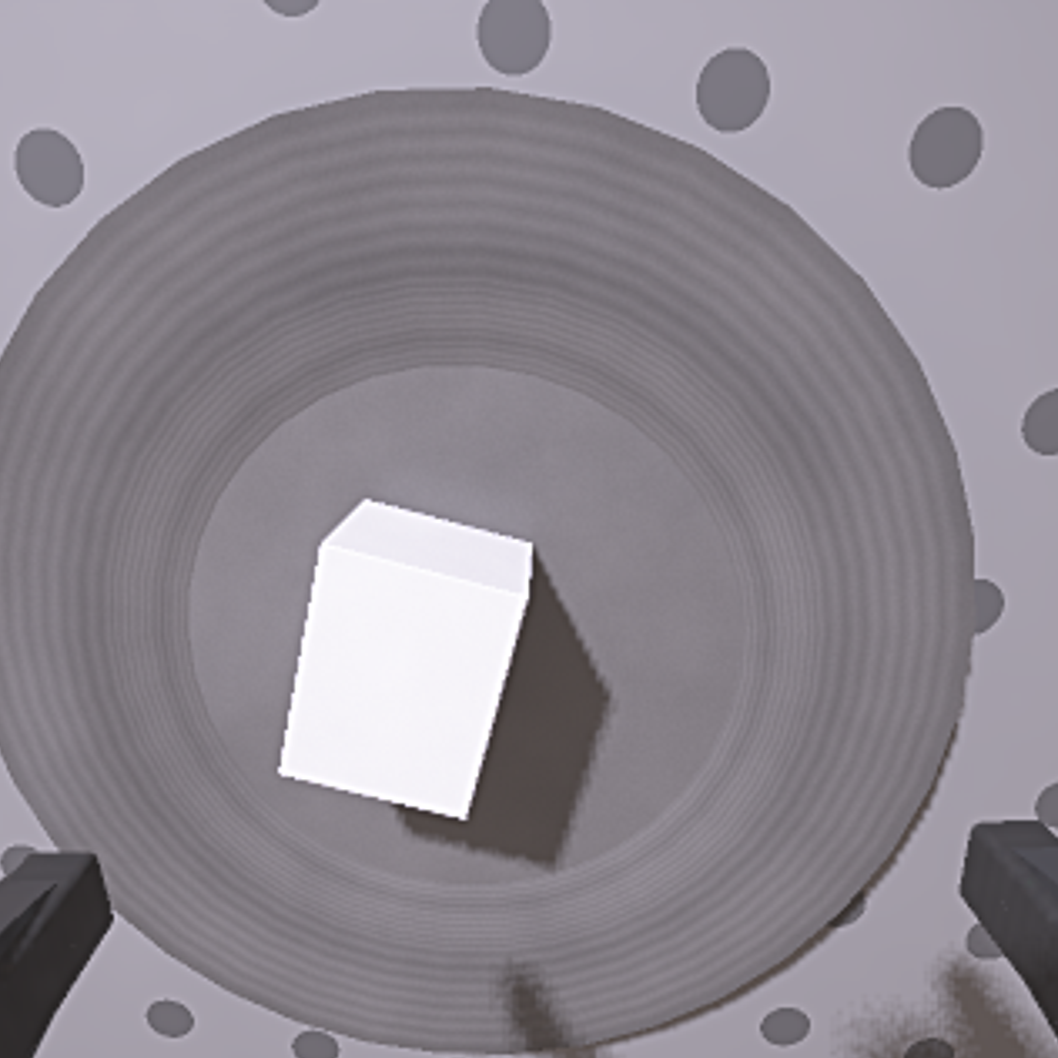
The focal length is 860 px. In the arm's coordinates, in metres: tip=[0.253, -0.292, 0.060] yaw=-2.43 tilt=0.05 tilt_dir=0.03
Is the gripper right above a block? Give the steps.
Block: pixel (406, 657)
Going straight down, the gripper lands at: (541, 594)
Error right in the picture ≈ -0.026 m
Error up in the picture ≈ 0.002 m
Picture right, in the arm's axes = (cos(yaw), sin(yaw)) = (cos(-2.43), sin(-2.43)) = (-0.757, -0.653)
Picture up, in the arm's axes = (-sin(yaw), cos(yaw)) = (0.653, -0.757)
Move = error right × picture right + error up × picture up = -0.026 × (-0.757, -0.653) + 0.002 × (0.653, -0.757) = (0.021, 0.015) m
Target = tip + move = (0.253, -0.292) + (0.021, 0.015) = (0.274, -0.277) m
Length of the move = √(0.021² + 0.015²) = 0.026 m
Lined up (within 0.02 m)? 0.026 ≥ 0.02, so no
